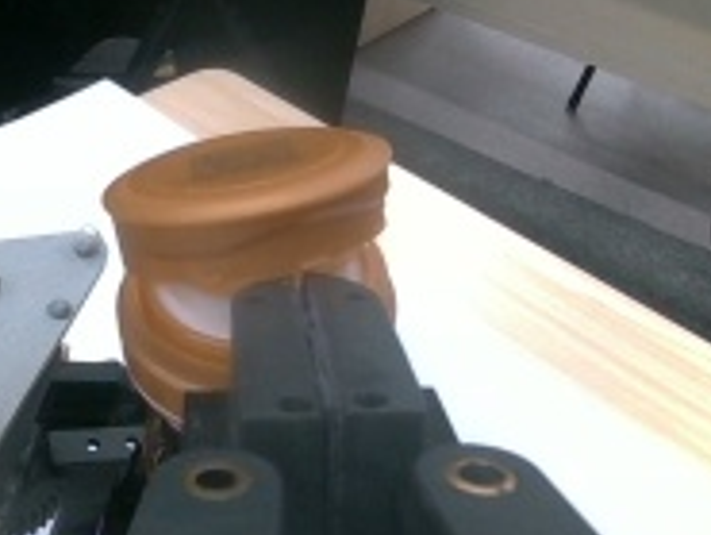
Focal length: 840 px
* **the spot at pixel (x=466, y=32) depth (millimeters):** 2089
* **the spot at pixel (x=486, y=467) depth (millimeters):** 75
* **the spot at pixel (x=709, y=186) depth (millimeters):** 1707
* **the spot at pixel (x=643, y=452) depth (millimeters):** 400
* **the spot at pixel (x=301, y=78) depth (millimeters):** 1617
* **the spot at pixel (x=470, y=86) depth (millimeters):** 1928
